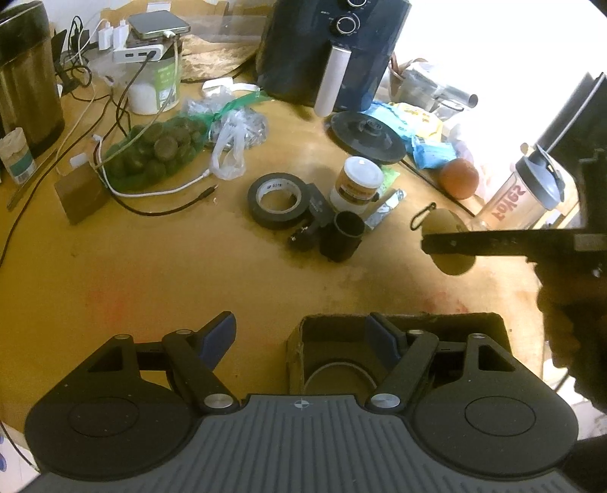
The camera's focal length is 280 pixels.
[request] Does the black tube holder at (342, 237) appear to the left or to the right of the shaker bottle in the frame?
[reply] left
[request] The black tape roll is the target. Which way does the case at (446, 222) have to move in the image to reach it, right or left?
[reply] left
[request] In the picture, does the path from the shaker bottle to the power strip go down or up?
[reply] up
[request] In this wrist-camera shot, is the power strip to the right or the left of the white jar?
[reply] left
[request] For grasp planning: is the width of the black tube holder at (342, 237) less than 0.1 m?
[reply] yes
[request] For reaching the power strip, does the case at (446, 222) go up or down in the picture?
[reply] up
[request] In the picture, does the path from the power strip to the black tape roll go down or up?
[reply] down
